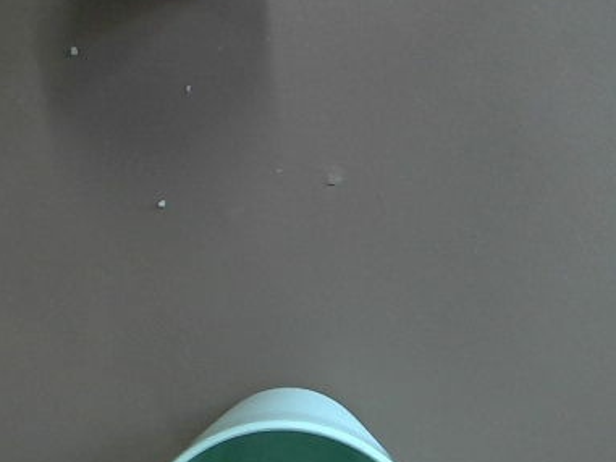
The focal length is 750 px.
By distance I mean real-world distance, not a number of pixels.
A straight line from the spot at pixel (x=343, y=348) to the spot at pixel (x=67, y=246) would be 10cm long.
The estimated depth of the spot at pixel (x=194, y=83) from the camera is 25cm.
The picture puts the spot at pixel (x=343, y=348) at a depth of 25cm.
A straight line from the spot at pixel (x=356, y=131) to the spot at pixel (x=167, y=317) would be 9cm long.
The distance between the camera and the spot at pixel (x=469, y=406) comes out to 25cm.
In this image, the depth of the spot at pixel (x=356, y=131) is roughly 25cm.
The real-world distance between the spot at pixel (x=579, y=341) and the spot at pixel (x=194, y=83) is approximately 15cm.
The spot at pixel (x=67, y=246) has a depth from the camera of 25cm.
